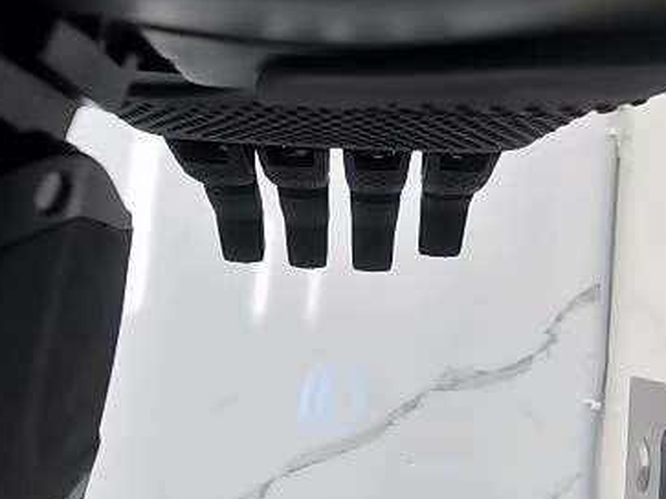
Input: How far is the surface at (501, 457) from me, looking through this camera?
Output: About 44.7 cm
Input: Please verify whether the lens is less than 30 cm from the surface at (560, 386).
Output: No
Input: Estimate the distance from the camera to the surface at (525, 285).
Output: About 44.7 cm
